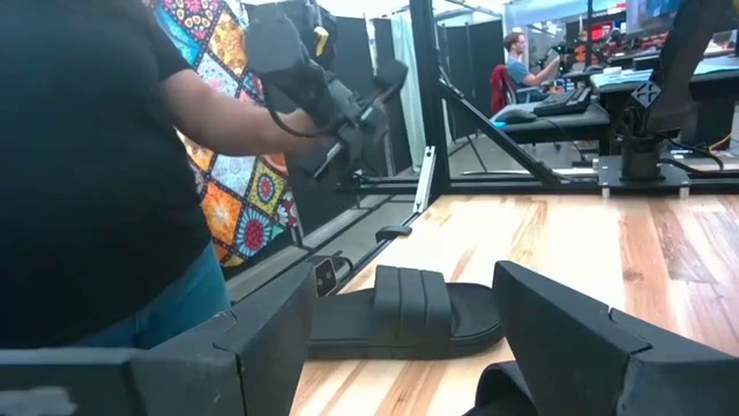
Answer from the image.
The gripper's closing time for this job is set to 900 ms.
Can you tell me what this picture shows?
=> A black gripper is over a wooden tabletop with a black sandal on it, while a person in dark clothing stands at the left near a robot arm and someone else sits at a desk in the background.
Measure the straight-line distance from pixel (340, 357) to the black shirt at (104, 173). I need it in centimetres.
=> Around 32.1 cm.
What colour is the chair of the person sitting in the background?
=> It looks red.
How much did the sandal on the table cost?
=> I can't tell its price from the photo.
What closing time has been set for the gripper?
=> 900 ms
